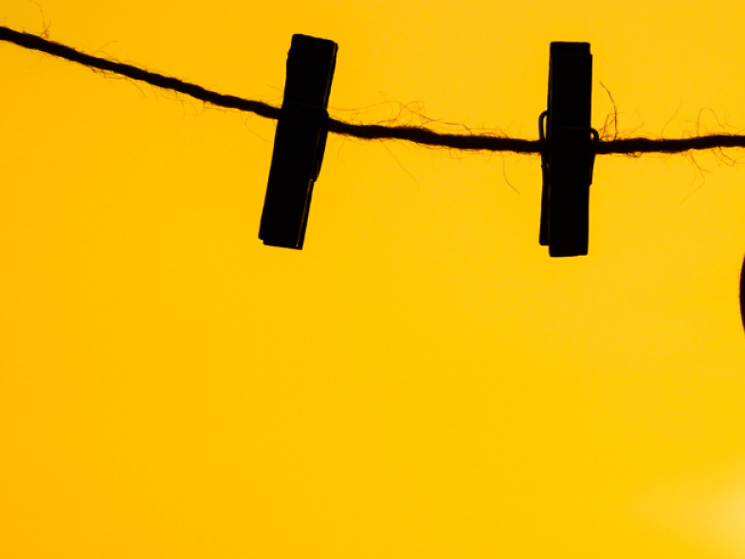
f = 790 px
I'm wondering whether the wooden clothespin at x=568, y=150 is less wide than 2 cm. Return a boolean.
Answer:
true
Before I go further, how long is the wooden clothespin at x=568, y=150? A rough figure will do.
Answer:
I'd guess 3 cm.
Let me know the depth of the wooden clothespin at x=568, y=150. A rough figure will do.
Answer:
I'd estimate 13 cm.
